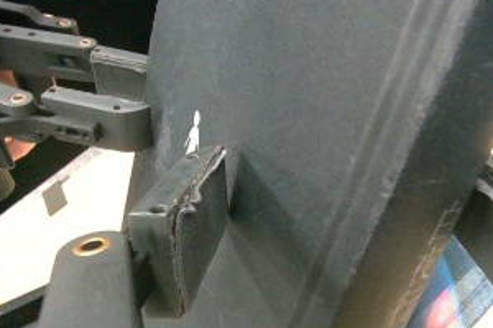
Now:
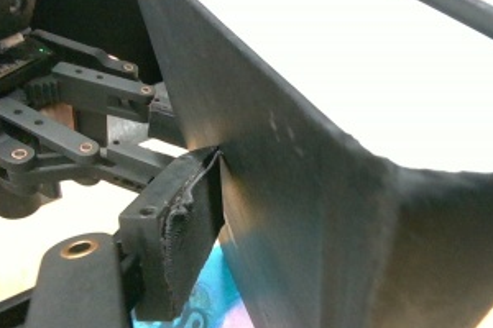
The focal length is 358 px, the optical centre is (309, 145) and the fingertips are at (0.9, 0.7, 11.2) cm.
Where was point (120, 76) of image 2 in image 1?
[55, 31]
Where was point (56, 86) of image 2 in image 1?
out of view
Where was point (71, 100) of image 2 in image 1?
[9, 65]
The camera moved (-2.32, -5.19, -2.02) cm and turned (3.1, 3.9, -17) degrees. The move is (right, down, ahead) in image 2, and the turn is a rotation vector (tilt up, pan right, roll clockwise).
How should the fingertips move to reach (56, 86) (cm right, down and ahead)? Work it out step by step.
Same point in image 1: out of view, so can't triangulate
Depth ~ 17.9 cm
Right of the camera ~ -12.8 cm
Down from the camera ~ -3.0 cm
Offset = (right, down, depth) - fingertips = (-12.8, -3.0, 17.9) - (0.9, 0.7, 11.2) = (-13.7, -3.7, 6.7) cm
Between the fingers? no
